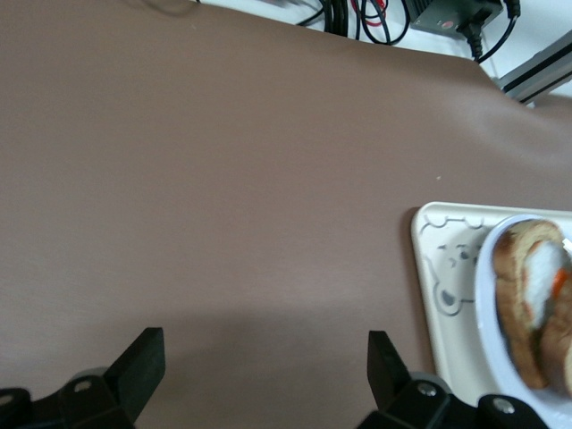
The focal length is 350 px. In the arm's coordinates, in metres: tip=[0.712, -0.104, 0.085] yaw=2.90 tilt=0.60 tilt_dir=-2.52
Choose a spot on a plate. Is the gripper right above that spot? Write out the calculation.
Plate: pixel (552, 407)
Where the gripper would land: (221, 349)
Offset right in the picture ≈ 0.323 m
Offset up in the picture ≈ -0.060 m
Picture right, in the arm's axes = (cos(yaw), sin(yaw)) = (cos(2.90), sin(2.90)) = (-0.971, 0.239)
Picture up, in the arm's axes = (-sin(yaw), cos(yaw)) = (-0.239, -0.971)
Move = offset right × picture right + offset up × picture up = 0.323 × (-0.971, 0.239) + (-0.060) × (-0.239, -0.971) = (-0.299, 0.135) m
Target = tip + move = (0.712, -0.104) + (-0.299, 0.135) = (0.413, 0.031) m
Length of the move = √((-0.299)² + 0.135²) = 0.328 m
Lined up (within 0.02 m)? 0.328 ≥ 0.02, so no
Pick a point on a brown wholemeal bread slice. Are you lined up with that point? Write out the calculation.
Brown wholemeal bread slice: pixel (519, 241)
Where the gripper would land: (221, 349)
Offset right in the picture ≈ 0.268 m
Offset up in the picture ≈ 0.089 m
Picture right, in the arm's axes = (cos(yaw), sin(yaw)) = (cos(2.90), sin(2.90)) = (-0.971, 0.239)
Picture up, in the arm's axes = (-sin(yaw), cos(yaw)) = (-0.239, -0.971)
Move = offset right × picture right + offset up × picture up = 0.268 × (-0.971, 0.239) + 0.089 × (-0.239, -0.971) = (-0.281, -0.022) m
Target = tip + move = (0.712, -0.104) + (-0.281, -0.022) = (0.431, -0.126) m
Length of the move = √((-0.281)² + (-0.022)²) = 0.282 m
Lined up (within 0.02 m)? 0.282 ≥ 0.02, so no
